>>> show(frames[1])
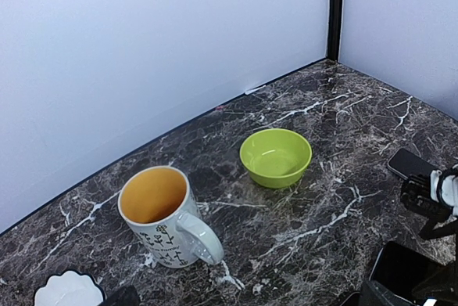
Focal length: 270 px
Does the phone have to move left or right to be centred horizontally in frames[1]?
Left

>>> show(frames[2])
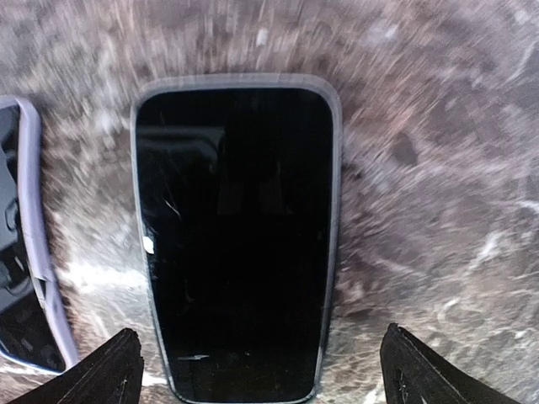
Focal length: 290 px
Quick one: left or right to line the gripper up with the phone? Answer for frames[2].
Left

